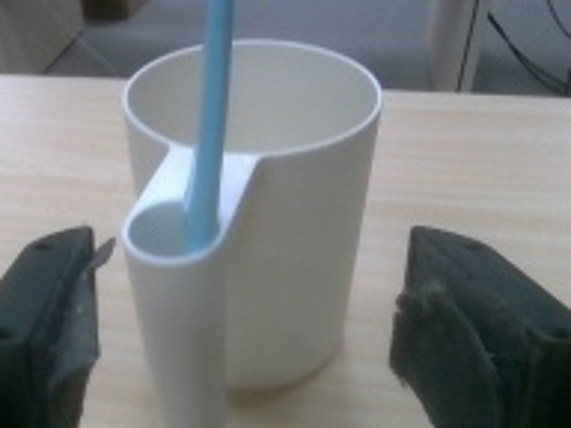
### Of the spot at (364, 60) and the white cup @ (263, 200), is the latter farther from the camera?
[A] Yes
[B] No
B

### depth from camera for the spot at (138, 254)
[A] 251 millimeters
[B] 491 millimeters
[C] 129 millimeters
C

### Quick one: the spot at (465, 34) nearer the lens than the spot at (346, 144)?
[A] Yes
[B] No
B

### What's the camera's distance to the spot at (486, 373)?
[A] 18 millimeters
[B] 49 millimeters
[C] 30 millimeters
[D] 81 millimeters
D

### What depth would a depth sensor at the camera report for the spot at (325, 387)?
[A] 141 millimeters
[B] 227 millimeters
B

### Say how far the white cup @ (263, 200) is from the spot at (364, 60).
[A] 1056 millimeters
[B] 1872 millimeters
B

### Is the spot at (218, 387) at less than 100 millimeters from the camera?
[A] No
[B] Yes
A

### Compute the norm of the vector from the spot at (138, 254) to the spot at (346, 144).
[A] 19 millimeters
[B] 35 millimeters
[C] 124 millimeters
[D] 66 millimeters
D

